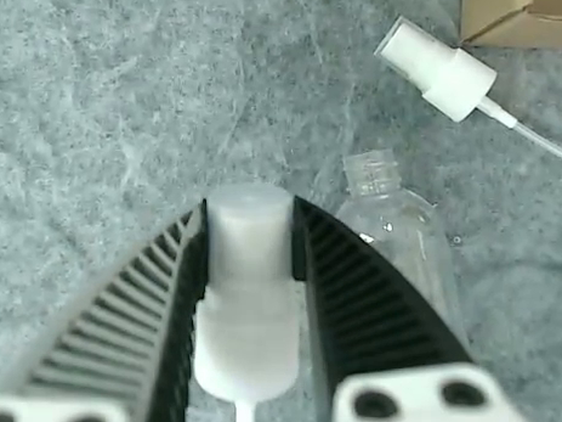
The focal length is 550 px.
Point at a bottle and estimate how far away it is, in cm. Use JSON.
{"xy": [391, 218], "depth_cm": 21.4}
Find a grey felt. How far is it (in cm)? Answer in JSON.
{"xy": [130, 38], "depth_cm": 22.0}
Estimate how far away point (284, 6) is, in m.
0.220
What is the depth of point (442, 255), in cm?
21.4
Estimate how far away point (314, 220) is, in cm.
12.7
